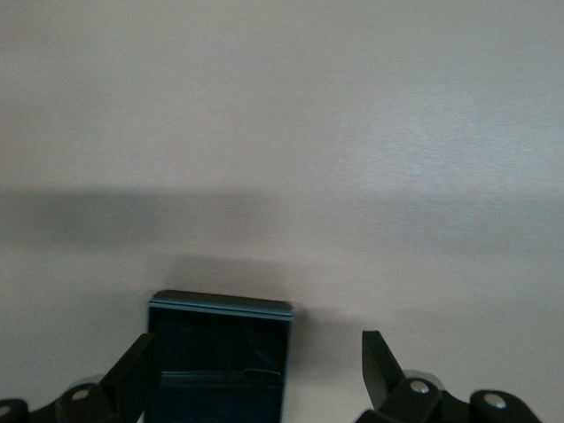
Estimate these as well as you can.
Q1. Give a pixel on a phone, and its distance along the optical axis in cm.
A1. (x=221, y=363), 16.8 centimeters

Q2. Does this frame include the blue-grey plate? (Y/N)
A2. N

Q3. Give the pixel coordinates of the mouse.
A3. can't see any mouse

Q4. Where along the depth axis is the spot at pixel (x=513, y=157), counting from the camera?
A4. 17.1 centimeters

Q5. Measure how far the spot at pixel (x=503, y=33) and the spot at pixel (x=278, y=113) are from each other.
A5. 11.8 centimeters

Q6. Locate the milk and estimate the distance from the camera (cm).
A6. not in frame

